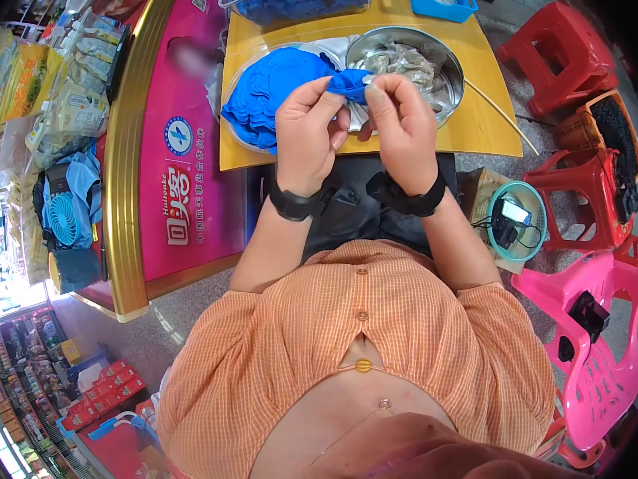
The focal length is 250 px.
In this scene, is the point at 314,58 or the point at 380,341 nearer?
the point at 380,341

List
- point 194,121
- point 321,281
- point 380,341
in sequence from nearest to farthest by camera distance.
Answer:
point 380,341
point 321,281
point 194,121

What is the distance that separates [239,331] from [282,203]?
0.489ft

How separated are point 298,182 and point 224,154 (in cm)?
27.5

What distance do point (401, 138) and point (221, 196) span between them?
1.696ft

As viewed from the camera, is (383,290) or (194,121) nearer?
(383,290)

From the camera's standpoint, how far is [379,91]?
197 millimetres

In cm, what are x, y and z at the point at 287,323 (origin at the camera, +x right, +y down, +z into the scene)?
(-3.2, 8.6, 23.9)

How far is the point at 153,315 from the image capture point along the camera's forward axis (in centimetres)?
113.1

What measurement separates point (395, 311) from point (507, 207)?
0.647 m

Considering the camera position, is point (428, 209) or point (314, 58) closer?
point (428, 209)

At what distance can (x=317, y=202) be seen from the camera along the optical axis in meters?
0.278

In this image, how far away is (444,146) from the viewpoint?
355 millimetres

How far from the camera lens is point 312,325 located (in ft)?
0.757

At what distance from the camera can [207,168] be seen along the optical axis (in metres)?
0.530

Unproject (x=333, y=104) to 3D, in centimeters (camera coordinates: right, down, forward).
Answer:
(1.7, -13.3, 21.6)

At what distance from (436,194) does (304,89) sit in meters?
0.179

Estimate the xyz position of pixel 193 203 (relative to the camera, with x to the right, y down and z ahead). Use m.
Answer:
(-0.278, -0.083, 0.493)

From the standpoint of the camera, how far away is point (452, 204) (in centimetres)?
25.8

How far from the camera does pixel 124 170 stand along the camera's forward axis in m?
0.289

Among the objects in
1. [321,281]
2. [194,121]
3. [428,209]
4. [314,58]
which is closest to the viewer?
[428,209]

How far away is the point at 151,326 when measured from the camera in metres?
1.136

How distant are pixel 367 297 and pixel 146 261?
14.91 inches
